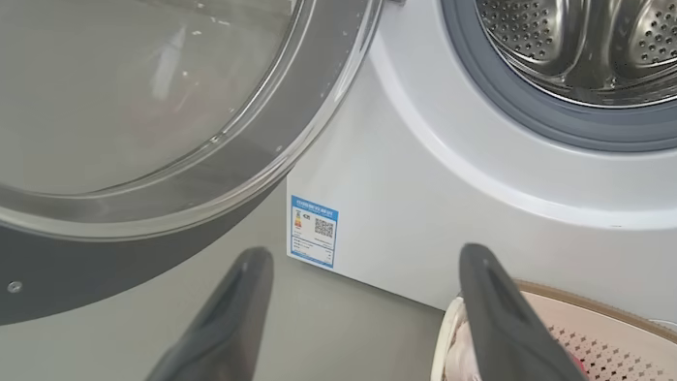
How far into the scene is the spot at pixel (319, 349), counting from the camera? 62 cm.
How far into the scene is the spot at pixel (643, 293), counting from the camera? 53 cm.
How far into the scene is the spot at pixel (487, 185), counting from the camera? 57 cm.
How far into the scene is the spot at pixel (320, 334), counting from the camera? 63 cm.
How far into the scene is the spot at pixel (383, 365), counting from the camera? 61 cm.
